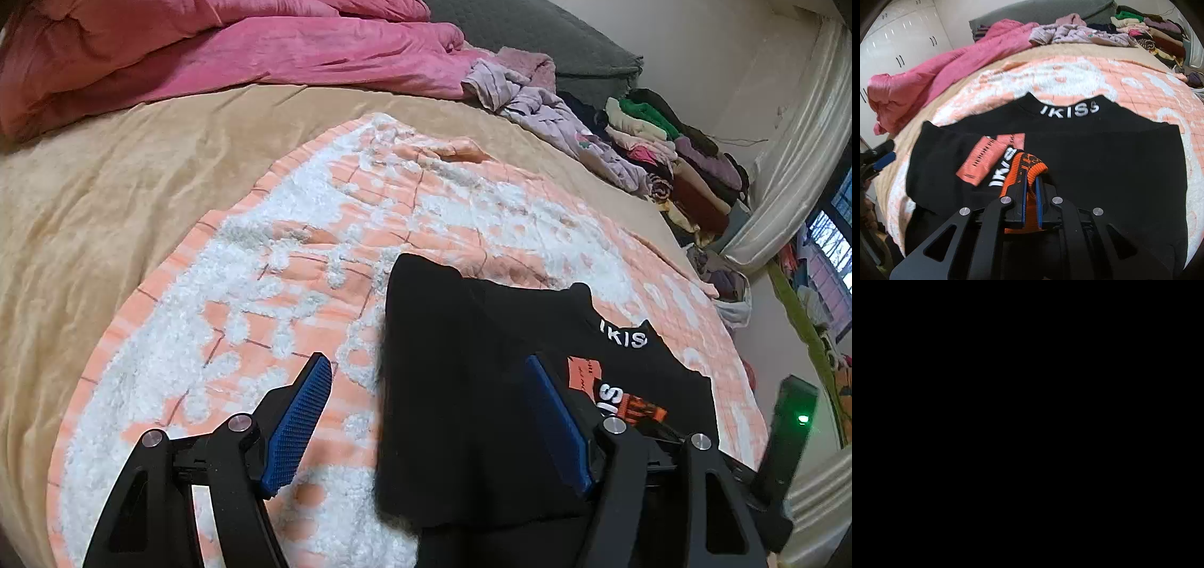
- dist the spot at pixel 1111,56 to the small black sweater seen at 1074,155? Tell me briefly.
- Looks like 51.2 centimeters.
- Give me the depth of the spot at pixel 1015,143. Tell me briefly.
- 17.2 centimeters, roughly.
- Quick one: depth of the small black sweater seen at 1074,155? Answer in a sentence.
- The small black sweater seen at 1074,155 sits about 14.3 centimeters away.
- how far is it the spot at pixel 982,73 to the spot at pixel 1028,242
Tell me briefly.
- ~59.1 centimeters
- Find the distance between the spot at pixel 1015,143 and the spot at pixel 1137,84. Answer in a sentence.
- It's about 32.0 centimeters.
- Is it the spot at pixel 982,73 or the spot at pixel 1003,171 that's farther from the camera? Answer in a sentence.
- The spot at pixel 982,73 is more distant.
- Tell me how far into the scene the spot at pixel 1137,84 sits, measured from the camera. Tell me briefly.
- 22.4 centimeters or so.
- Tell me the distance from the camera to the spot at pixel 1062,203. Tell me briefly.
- Around 7.2 centimeters.
